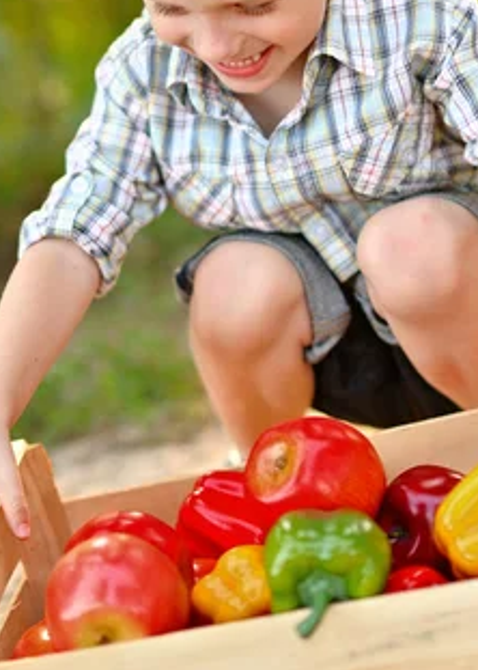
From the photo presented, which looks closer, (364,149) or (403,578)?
(403,578)

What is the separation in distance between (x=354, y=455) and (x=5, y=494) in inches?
18.4

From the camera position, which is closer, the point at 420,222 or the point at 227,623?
the point at 227,623

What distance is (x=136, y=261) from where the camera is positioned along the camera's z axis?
5.11 metres

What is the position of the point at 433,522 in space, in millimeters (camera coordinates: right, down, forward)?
(255, 245, 2228)

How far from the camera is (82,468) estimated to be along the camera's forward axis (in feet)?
12.3

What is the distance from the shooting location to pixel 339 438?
225 centimetres

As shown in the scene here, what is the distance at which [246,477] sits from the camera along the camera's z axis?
91.6 inches

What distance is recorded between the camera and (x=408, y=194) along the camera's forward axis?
2627 millimetres

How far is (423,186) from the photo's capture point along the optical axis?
2627 millimetres

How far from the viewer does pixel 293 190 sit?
8.53 feet

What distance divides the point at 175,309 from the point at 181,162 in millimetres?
2142

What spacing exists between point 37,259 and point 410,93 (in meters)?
0.60

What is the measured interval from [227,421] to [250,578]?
731 mm

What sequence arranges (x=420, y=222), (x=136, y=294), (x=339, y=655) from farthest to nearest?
(x=136, y=294), (x=420, y=222), (x=339, y=655)

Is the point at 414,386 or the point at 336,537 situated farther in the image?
the point at 414,386

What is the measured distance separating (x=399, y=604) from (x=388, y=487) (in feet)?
1.54

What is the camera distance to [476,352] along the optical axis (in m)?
2.59

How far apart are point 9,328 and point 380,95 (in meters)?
0.64

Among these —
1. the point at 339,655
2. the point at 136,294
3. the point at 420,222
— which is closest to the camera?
the point at 339,655

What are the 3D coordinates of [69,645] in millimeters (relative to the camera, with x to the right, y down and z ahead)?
(-205, 376, 2067)

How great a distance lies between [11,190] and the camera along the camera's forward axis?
5.13 m

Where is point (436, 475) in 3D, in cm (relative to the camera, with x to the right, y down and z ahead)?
(27, 19, 233)
